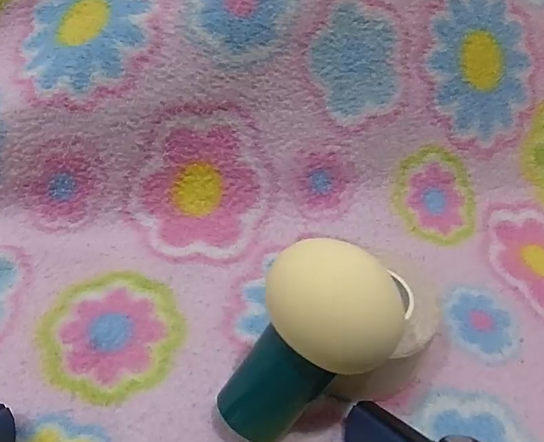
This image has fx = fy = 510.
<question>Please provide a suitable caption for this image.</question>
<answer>A cream and teal arrangement of objects rests on a pink floral fabric, viewed from a gripper-mounted camera.</answer>
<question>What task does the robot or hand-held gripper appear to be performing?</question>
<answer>The gripper appears to be positioned near a small group of objects on a fabric surface, possibly to pick one up or having just released one.</answer>
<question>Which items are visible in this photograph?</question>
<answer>The photograph shows a rounded cream-coloured object, a dark teal cylindrical object, a pale round item partly hidden behind them, a floral fabric, and dark gripper tips at the lower edge.</answer>
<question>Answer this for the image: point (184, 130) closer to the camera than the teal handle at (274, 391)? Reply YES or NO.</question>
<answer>NO</answer>
